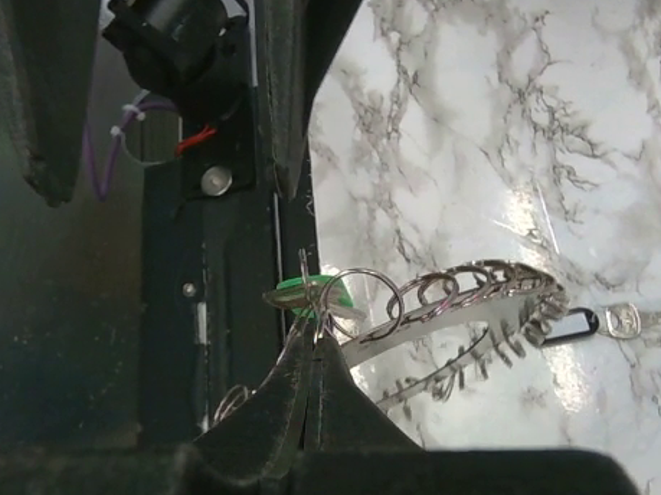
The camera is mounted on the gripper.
Tell me: pixel (41, 134) or pixel (559, 406), which is nearer the camera?
Answer: When pixel (41, 134) and pixel (559, 406) are compared by distance to the camera, the closer is pixel (41, 134).
Tell me: pixel (154, 210) or pixel (615, 192), which is nearer the camera?
Answer: When pixel (154, 210) and pixel (615, 192) are compared by distance to the camera, the closer is pixel (615, 192).
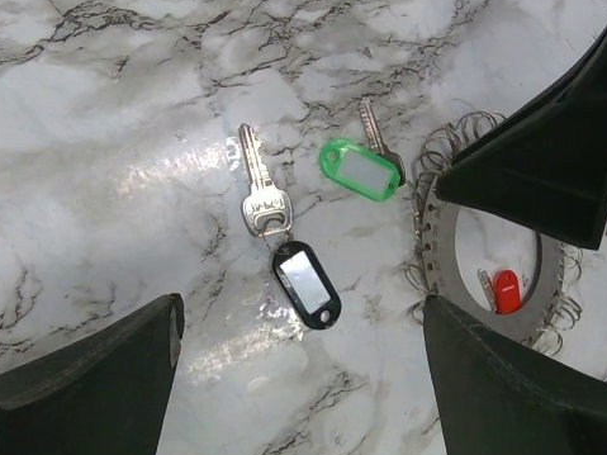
Tell me: pixel (5, 222) or pixel (492, 233), which is nearer the camera?
Answer: When pixel (5, 222) and pixel (492, 233) are compared by distance to the camera, the closer is pixel (5, 222).
Tell me: pixel (33, 435) or pixel (212, 337), which is nearer the camera?
Answer: When pixel (33, 435) and pixel (212, 337) are compared by distance to the camera, the closer is pixel (33, 435).
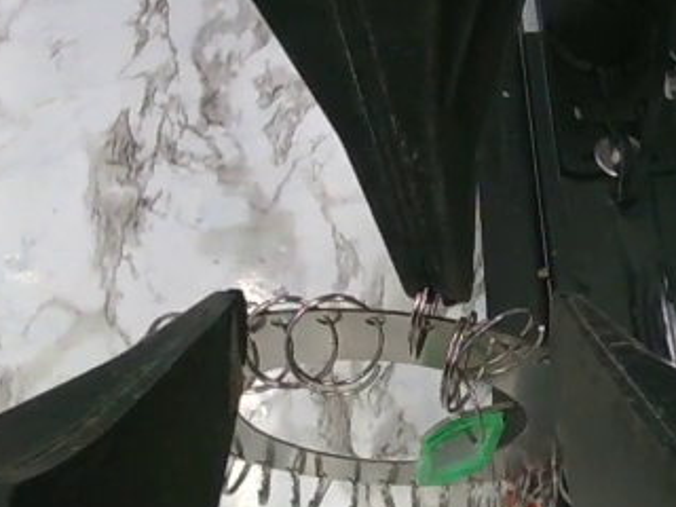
Tell me: pixel (26, 434) or pixel (328, 197), which is nearer the camera?
Answer: When pixel (26, 434) and pixel (328, 197) are compared by distance to the camera, the closer is pixel (26, 434).
Tell me: pixel (448, 326) or pixel (129, 79), which is nearer the camera?
Answer: When pixel (448, 326) and pixel (129, 79) are compared by distance to the camera, the closer is pixel (448, 326).
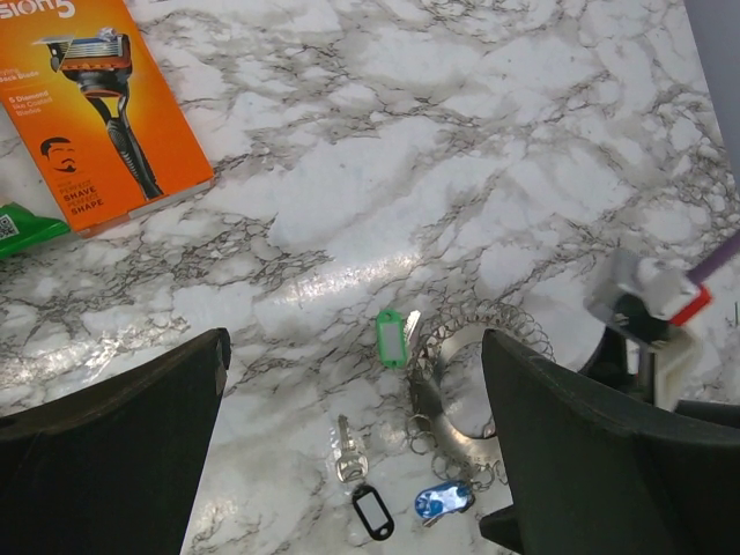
Tell me: pixel (120, 303) or pixel (320, 273), which is nearer the camera?
Answer: When pixel (120, 303) and pixel (320, 273) are compared by distance to the camera, the closer is pixel (120, 303).
Tell me: pixel (310, 411) or pixel (565, 160), which is nearer the camera?
Answer: When pixel (310, 411) and pixel (565, 160) are compared by distance to the camera, the closer is pixel (310, 411).
